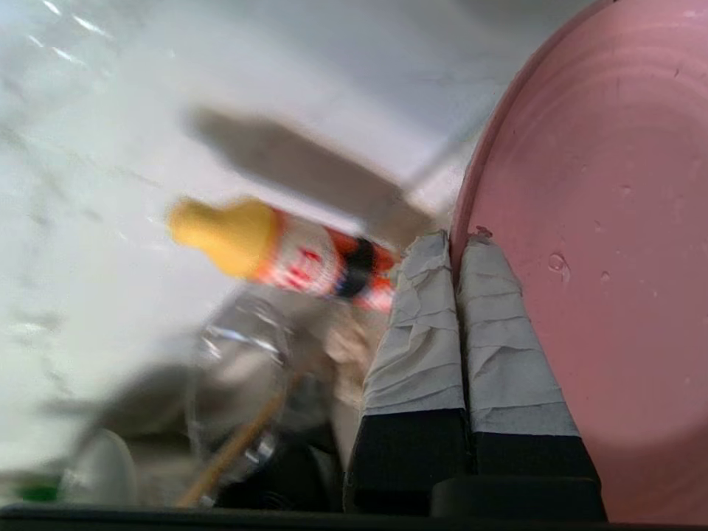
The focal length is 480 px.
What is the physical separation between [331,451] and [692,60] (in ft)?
1.362

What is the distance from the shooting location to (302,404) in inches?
18.64

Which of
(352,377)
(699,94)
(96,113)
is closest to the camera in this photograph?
(699,94)

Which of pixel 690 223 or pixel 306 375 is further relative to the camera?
pixel 306 375

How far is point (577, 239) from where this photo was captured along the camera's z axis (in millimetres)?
169

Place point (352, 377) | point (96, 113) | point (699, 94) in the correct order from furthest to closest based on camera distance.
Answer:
point (352, 377), point (96, 113), point (699, 94)

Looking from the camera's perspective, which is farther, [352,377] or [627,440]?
[352,377]

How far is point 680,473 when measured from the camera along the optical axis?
17.4 centimetres

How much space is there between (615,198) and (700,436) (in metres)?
0.107

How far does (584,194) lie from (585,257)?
2.3cm

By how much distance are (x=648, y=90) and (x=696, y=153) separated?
0.036 metres

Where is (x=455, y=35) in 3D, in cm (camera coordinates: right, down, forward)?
(7.2, -16.2, 33.2)

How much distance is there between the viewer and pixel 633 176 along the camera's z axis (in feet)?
0.568

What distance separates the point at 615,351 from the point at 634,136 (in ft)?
0.271

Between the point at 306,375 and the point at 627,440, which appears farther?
the point at 306,375

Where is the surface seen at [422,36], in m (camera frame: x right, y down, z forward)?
(0.047, -0.157, 0.326)

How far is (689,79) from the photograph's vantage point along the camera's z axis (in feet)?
0.548

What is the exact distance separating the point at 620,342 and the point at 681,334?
31 millimetres

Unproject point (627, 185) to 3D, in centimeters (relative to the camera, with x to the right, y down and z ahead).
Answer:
(10.4, -3.1, 17.3)

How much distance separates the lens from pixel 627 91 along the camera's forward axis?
0.164m

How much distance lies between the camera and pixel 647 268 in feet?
0.586

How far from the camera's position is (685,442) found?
18.2 cm

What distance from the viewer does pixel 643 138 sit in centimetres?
17.2
